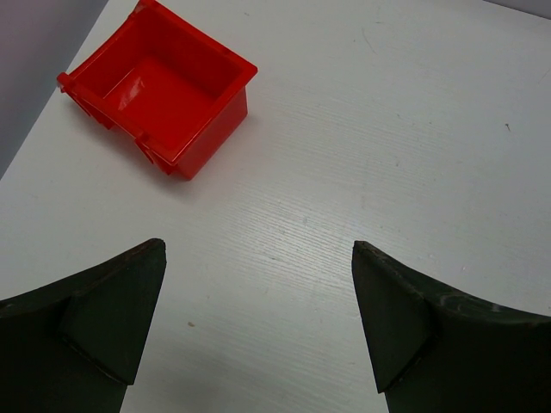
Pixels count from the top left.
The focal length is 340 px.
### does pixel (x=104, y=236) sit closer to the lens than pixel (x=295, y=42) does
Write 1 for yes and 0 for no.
1

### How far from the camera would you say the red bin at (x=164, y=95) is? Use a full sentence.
The camera is separated from the red bin at (x=164, y=95) by 39 centimeters.

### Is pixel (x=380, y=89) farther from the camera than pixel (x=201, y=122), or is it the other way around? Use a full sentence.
Of the two, pixel (x=380, y=89) and pixel (x=201, y=122), the farther is pixel (x=380, y=89).

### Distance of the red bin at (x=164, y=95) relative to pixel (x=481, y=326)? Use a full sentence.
A string stretched from pixel (x=481, y=326) to the red bin at (x=164, y=95) would measure 39 centimeters.

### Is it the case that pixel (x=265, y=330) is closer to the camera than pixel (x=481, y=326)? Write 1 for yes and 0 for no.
0

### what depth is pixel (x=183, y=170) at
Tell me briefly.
The depth at pixel (x=183, y=170) is 33 centimeters.

